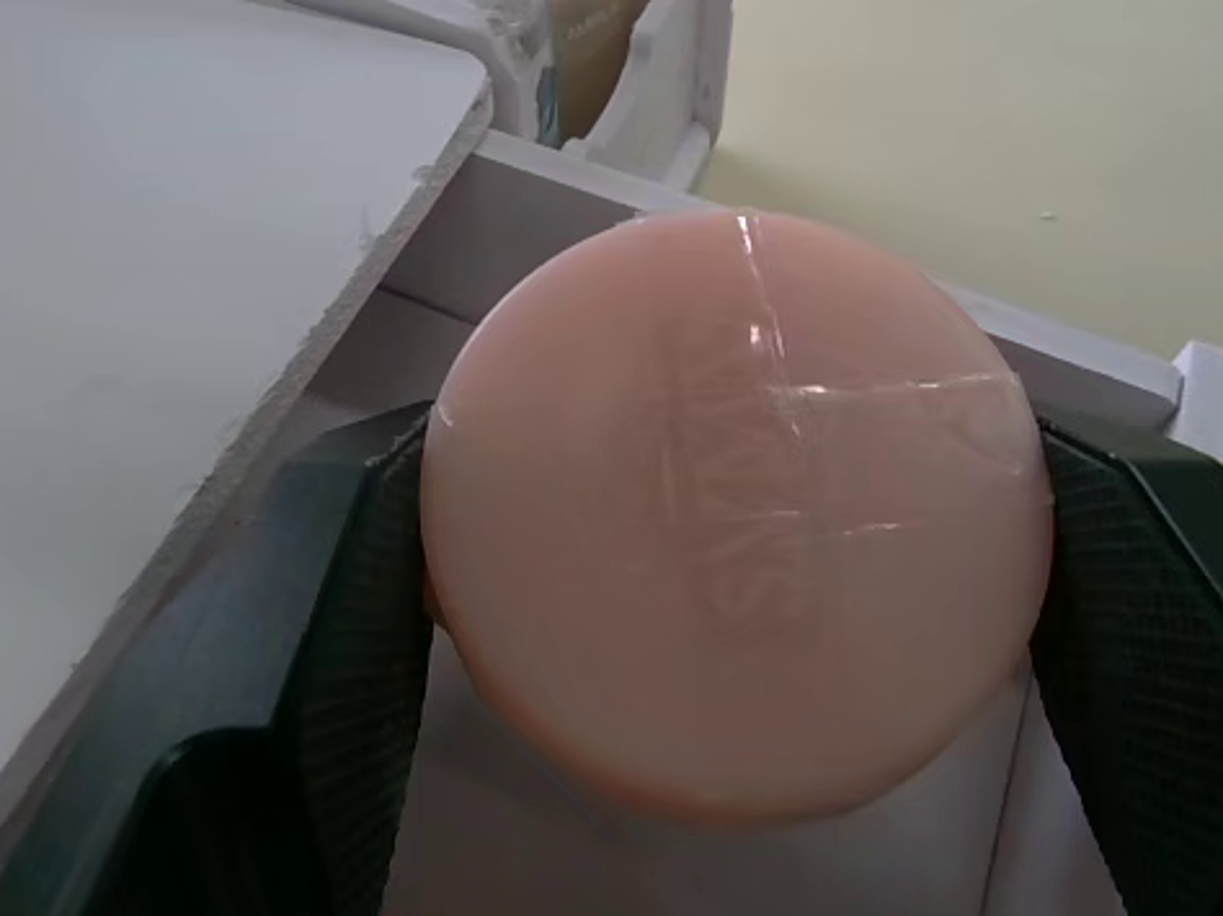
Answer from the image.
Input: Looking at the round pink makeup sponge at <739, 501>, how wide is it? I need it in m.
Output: 0.054 m
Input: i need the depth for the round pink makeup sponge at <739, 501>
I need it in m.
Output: 0.085 m
